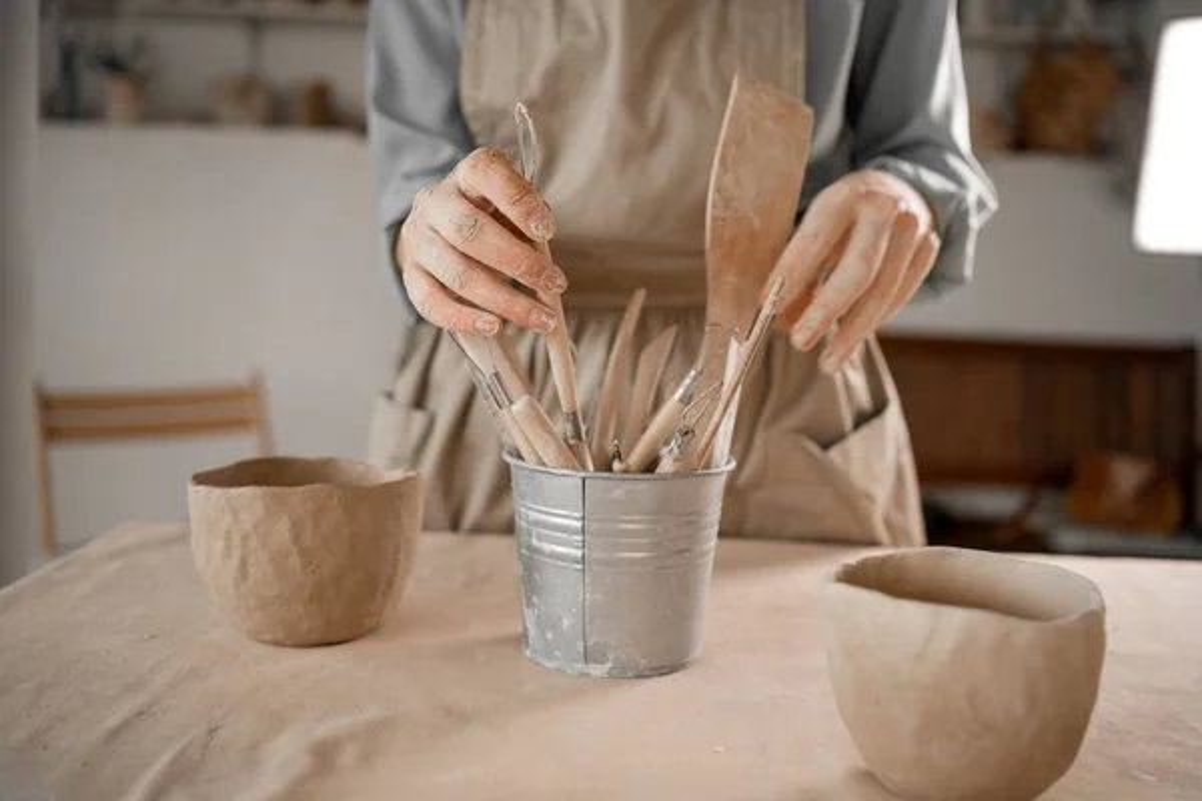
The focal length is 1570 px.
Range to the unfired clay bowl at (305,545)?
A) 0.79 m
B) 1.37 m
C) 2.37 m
A
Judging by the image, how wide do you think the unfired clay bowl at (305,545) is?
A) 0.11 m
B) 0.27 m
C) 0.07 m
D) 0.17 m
A
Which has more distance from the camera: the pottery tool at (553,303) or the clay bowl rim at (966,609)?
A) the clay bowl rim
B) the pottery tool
B
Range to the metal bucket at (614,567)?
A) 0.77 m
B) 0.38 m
A
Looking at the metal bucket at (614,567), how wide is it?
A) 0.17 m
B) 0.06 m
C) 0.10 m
C
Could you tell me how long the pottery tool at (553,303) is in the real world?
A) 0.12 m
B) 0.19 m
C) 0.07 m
B
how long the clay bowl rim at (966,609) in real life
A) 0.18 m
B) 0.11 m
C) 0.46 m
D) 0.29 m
B
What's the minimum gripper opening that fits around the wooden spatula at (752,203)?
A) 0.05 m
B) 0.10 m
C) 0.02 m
A
